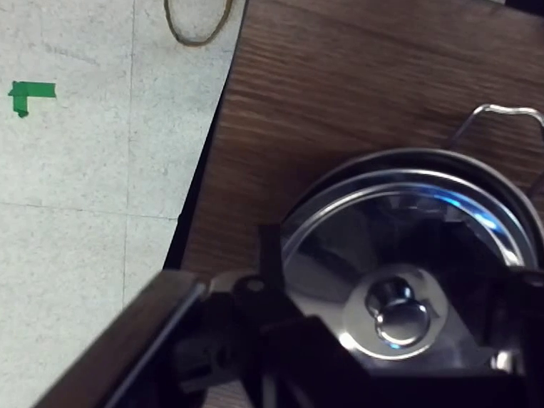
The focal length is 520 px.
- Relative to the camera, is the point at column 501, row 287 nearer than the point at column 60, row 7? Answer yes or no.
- yes
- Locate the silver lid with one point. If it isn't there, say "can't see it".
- column 387, row 255
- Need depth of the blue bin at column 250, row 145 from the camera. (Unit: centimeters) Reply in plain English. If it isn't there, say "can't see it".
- can't see it
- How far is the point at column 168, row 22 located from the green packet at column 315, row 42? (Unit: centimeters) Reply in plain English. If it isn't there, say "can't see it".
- can't see it
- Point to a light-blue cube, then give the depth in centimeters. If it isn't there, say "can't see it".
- can't see it
